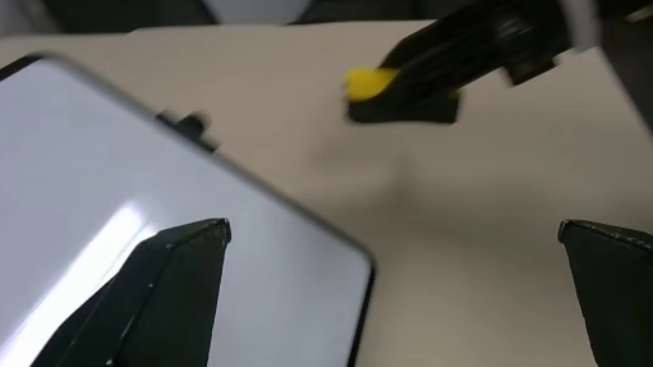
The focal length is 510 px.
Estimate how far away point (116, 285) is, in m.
0.07
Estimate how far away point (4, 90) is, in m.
0.22
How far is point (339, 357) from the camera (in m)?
0.23
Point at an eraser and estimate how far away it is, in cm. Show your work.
Pixel: (368, 83)
Edges: (344, 85), (386, 85)
Apparent span = 386 − 344 = 42 px
Real span ≈ 2.5 cm
Distance = focal length × real span ÷ apparent span = 510 × 2.5 ÷ 42 = 30.4 cm
